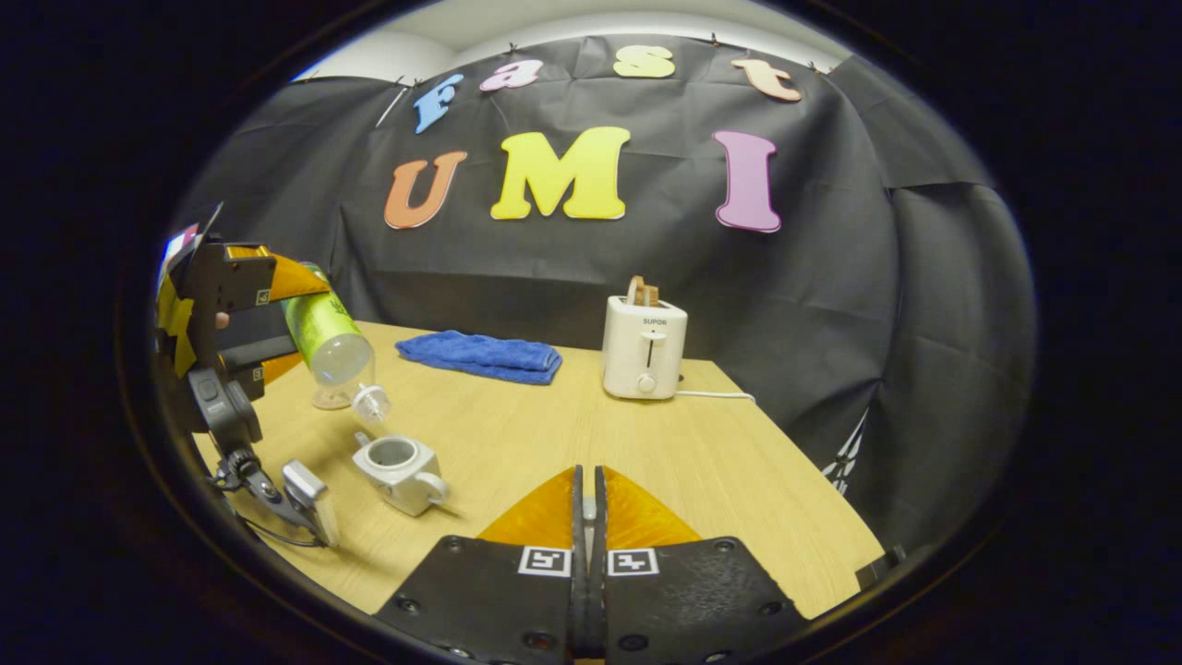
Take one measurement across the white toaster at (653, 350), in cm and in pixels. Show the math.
Physical size ≈ 13.0 cm
Opposite edges: (603, 344), (682, 354)
Size in pixels = √((682 − 603)² + (354 − 344)²) = 80 px
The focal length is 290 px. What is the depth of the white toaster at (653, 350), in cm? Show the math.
Distance = focal length × physical size / size in pixels = 290 × 13.0 / 80 = 47.1 cm
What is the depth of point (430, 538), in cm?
15.6
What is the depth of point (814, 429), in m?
0.593
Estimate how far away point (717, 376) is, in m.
0.609
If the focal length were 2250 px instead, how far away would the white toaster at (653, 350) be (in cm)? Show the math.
Distance = focal length × physical size / size in pixels = 2250 × 13.0 / 80 = 365.6 cm
